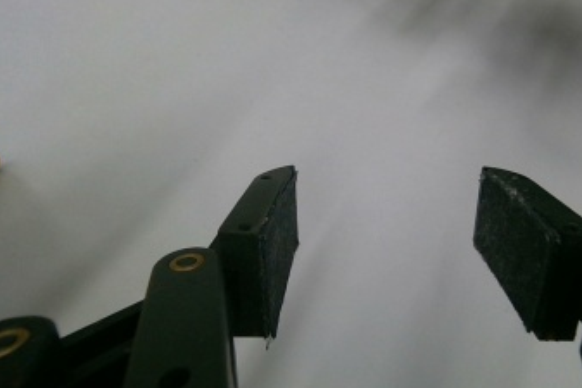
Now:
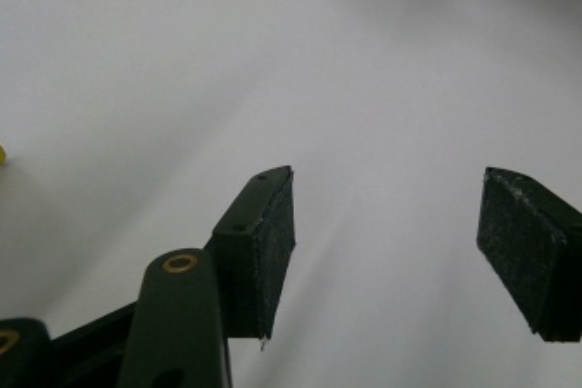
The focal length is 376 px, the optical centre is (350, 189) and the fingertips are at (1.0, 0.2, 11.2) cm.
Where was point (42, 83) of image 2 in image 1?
[40, 83]
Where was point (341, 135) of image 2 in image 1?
[346, 139]
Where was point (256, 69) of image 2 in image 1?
[262, 71]
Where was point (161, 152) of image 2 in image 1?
[164, 159]
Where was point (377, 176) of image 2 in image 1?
[381, 182]
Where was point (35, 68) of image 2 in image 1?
[33, 66]
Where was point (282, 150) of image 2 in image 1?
[288, 155]
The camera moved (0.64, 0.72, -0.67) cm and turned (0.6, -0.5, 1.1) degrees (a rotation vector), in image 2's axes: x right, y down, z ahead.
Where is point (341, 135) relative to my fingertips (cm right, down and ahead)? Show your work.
Same point in image 1: (346, 139)
Lens distortion: small
Corrected for the turn = (346, 139) rotated by (-0.6, 0.5, -1.1) degrees = (348, 143)
Shift in y = 143 - 135 = 8 px, too small to triangulate
Estimated depth ≈ 20.0 cm
Right of the camera = (x - centre x) · depth / focal length = (341 - 350) · 20.0 / 376 = -0.5 cm
Down from the camera = (y - centre y) · depth / focal length = (135 - 189) · 20.0 / 376 = -2.9 cm
Offset = (right, down, depth) - fingertips = (-0.5, -2.9, 20.0) - (1.0, 0.2, 11.2) = (-1.5, -3.1, 8.8) cm
Is that point where the fingertips would close? no
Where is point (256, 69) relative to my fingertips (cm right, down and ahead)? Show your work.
Same point in image 1: (262, 71)
Lens distortion: small
Corrected for the turn = (262, 71) rotated by (-0.6, 0.5, -1.1) degrees = (264, 77)
Shift in x = 264 - 256 = 8 px, too small to triangulate
Estimated depth ≈ 20.5 cm
Right of the camera = (x - centre x) · depth / focal length = (256 - 350) · 20.5 / 376 = -5.1 cm
Down from the camera = (y - centre y) · depth / focal length = (69 - 189) · 20.5 / 376 = -6.5 cm
Offset = (right, down, depth) - fingertips = (-5.1, -6.5, 20.5) - (1.0, 0.2, 11.2) = (-6.1, -6.7, 9.3) cm
Is that point where the fingertips would close? no
